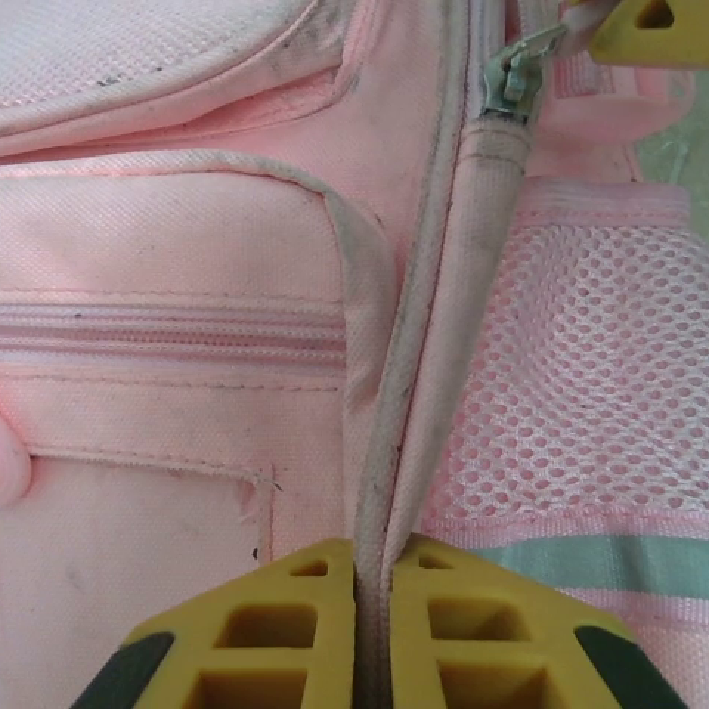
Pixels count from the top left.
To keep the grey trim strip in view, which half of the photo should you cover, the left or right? Left.
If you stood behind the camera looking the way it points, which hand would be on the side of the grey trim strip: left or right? Right.
